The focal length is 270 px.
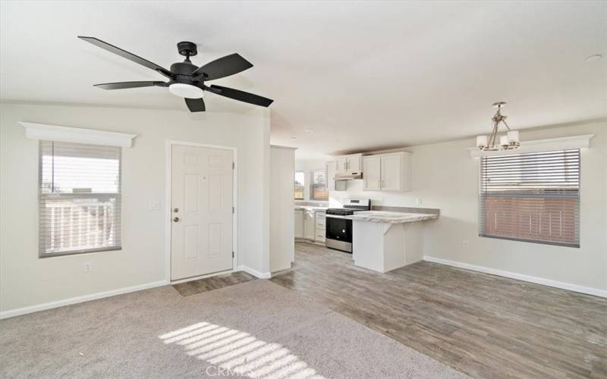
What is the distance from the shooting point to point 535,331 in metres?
2.67

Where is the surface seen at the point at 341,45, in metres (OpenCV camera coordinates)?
(0.29, -1.08, 2.04)

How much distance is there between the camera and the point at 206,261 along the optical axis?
4.18 metres

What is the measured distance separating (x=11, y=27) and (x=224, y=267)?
3528mm

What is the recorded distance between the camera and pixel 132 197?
357cm

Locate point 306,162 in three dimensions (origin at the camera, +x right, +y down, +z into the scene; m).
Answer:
(0.08, -0.81, 8.21)

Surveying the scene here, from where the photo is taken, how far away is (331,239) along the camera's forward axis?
6.41 meters

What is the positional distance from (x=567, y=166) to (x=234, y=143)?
16.5 ft

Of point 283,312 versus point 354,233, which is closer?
point 283,312

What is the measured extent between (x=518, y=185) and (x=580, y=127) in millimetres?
1072

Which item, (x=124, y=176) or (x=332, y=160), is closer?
(x=124, y=176)

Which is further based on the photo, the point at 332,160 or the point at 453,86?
the point at 332,160

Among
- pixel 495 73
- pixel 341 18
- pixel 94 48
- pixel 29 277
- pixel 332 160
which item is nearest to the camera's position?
pixel 341 18

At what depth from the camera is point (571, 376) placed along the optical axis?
2.03 metres

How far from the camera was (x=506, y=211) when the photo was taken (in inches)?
178

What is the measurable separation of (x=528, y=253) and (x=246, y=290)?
4.33 m

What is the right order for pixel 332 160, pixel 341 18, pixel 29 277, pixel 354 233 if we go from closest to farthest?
pixel 341 18
pixel 29 277
pixel 354 233
pixel 332 160

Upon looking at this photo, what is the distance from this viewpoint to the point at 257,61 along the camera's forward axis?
7.61ft

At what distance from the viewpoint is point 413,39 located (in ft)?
6.32

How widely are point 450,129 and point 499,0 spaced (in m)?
3.02

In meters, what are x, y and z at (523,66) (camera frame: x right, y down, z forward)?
(1.82, -1.02, 2.24)

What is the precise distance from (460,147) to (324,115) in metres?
2.87

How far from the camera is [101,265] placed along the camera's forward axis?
11.0 ft
